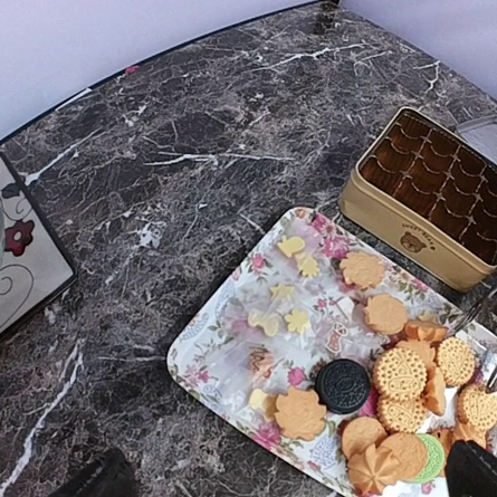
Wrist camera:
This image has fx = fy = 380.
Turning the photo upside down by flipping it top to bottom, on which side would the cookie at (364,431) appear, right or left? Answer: right
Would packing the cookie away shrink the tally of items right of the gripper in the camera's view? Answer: yes
